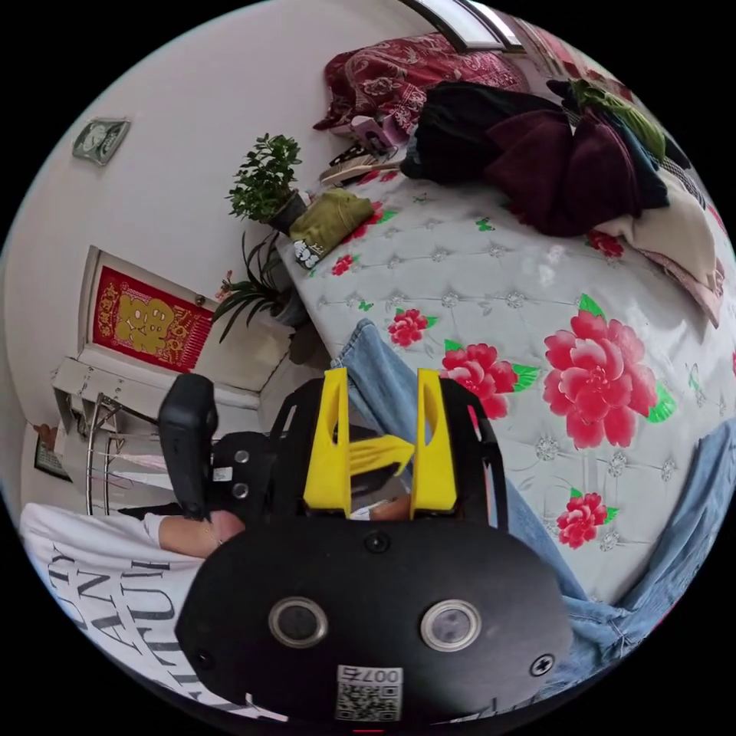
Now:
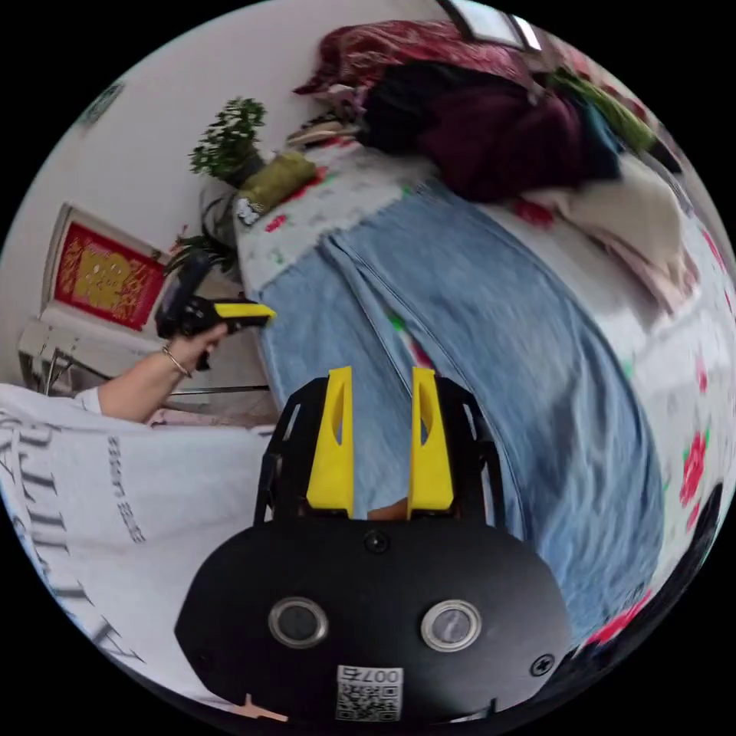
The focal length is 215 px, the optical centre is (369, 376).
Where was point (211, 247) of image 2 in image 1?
[259, 292]
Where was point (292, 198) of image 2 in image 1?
[352, 237]
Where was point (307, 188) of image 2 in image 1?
[366, 227]
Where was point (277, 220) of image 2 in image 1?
[342, 262]
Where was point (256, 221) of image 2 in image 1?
[316, 263]
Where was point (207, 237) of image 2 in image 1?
[254, 282]
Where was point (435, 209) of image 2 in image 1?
[521, 246]
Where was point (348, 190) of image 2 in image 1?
[418, 227]
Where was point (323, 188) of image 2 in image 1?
[387, 226]
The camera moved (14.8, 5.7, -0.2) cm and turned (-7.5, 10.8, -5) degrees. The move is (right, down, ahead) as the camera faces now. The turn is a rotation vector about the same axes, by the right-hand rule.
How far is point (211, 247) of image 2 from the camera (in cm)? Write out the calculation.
Same point in image 1: (259, 292)
Lens distortion: too large to triangulate
Estimated depth ≈ 111.7 cm
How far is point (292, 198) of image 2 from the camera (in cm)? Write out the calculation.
Same point in image 1: (352, 237)
Lens distortion: too large to triangulate
Estimated depth ≈ 59.9 cm
